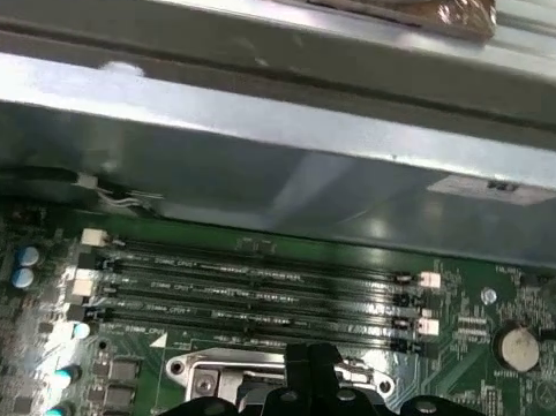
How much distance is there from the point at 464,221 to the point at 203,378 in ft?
0.403

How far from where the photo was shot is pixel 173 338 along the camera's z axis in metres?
0.201

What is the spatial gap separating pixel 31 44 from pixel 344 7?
9.40 inches

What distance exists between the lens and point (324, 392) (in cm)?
11.5

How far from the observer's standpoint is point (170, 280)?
8.01 inches

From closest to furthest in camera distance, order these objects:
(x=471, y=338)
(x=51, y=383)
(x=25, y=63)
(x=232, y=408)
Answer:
1. (x=25, y=63)
2. (x=232, y=408)
3. (x=51, y=383)
4. (x=471, y=338)

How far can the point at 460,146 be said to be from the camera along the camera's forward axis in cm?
7.2

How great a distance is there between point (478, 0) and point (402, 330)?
0.680 ft

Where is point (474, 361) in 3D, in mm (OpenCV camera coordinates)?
(95, 74, 222)

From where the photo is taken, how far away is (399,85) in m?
0.070

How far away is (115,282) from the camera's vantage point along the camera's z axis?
19.7 cm

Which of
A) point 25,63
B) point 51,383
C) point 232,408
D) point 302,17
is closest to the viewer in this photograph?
point 25,63

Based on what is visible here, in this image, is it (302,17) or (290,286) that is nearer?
(290,286)

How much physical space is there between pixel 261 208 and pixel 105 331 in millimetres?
89

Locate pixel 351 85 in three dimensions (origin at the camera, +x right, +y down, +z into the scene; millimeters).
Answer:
(11, -19, 69)

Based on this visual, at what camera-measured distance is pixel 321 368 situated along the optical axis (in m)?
0.129

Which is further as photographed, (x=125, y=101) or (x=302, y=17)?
(x=302, y=17)

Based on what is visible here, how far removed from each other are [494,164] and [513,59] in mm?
258

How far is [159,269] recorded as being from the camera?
20.3 cm

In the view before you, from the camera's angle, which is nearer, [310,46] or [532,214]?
[310,46]

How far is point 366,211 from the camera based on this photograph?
0.517 feet

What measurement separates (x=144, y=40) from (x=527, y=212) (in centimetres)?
12.1

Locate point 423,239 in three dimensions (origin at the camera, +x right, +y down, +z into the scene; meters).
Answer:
(0.062, 0.013, 0.194)
